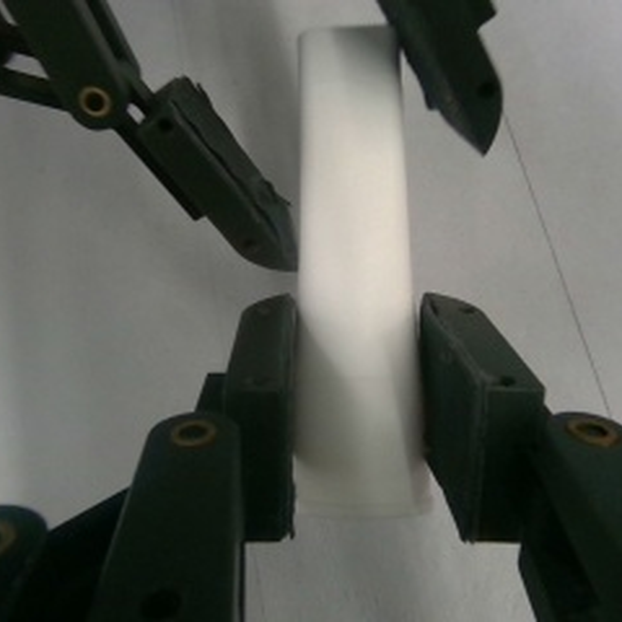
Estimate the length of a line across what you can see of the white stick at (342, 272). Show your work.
Real size ≈ 1.7 cm
Edge pixels: (300, 276), (411, 268)
Size in the image = √((411 - 300)² + (276 - 268)²) = 111 px
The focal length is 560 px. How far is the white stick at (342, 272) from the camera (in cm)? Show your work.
Distance from the camera = focal length · real size / size in the image = 560 · 1.7 / 111 = 8.6 cm
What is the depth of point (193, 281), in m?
0.157
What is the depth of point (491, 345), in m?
0.078
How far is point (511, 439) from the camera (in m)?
0.070
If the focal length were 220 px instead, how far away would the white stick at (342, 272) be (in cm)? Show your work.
Distance from the camera = focal length · real size / size in the image = 220 · 1.7 / 111 = 3.4 cm
